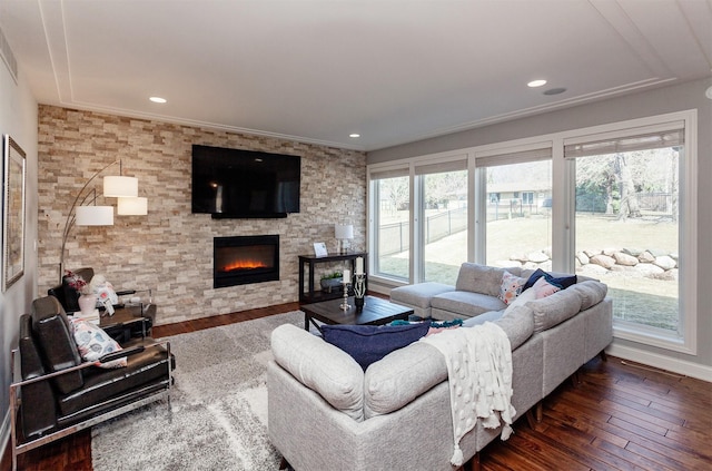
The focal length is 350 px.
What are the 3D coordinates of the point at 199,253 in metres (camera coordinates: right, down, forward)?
(-2.20, 0.25, 4.98)

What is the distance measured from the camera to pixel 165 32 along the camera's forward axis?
2402 mm

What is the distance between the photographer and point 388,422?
1484 mm

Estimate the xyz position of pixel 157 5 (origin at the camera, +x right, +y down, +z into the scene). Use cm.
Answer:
(-117, -136, 209)

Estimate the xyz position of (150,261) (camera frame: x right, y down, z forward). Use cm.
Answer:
(-267, 33, 459)

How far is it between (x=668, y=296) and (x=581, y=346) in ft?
4.73

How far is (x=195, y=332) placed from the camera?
4379 millimetres

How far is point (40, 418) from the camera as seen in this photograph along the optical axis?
2014 mm

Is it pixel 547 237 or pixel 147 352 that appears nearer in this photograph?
pixel 147 352

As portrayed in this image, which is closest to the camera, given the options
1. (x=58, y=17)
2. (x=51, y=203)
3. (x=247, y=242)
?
(x=58, y=17)

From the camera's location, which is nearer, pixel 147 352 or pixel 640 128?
pixel 147 352

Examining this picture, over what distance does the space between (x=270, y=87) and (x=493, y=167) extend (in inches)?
123

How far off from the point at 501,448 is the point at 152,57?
376 cm

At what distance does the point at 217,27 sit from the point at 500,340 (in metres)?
2.65

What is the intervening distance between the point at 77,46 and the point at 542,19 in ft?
10.6

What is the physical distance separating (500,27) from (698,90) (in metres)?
2.33

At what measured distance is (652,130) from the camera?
3.44m

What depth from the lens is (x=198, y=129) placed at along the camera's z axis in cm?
492

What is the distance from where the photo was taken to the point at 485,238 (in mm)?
5023

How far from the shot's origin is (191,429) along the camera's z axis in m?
2.40

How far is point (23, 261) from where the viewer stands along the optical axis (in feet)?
10.2

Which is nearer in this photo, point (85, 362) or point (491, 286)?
point (85, 362)

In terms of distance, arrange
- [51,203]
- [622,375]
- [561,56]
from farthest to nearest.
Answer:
[51,203] > [622,375] > [561,56]
